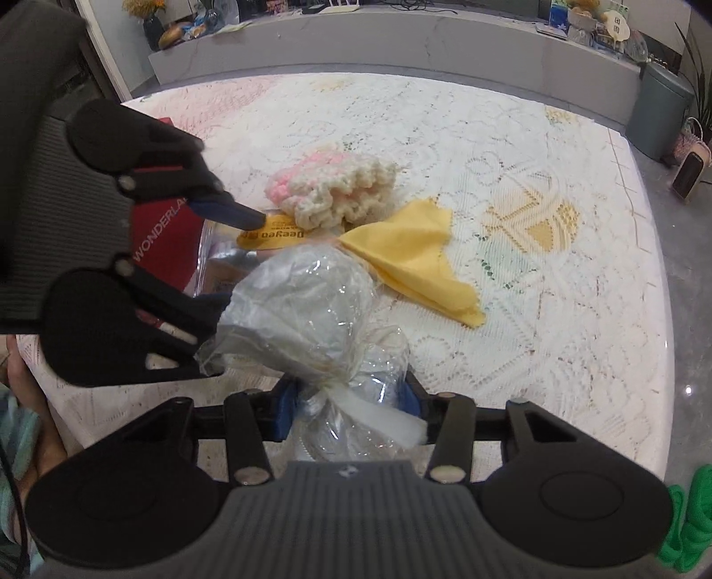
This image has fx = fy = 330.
Input: Give the depth of the point at x=400, y=71 relative to the camera. Answer in m. Roughly is fine. Answer in a sentence.
Output: Seen from the camera, the point at x=400, y=71 lies at a depth of 1.28 m.
Input: Which sits closer to the camera, the point at x=322, y=124 or the red WONDERLAB box seen at x=160, y=241, in this frame? Answer in a sentence.
Output: For the point at x=322, y=124 versus the red WONDERLAB box seen at x=160, y=241, closer to the camera is the red WONDERLAB box seen at x=160, y=241.
Input: Of the point at x=341, y=229 and the point at x=124, y=226, is the latter farther from the camera? Reply YES or NO.
Output: NO
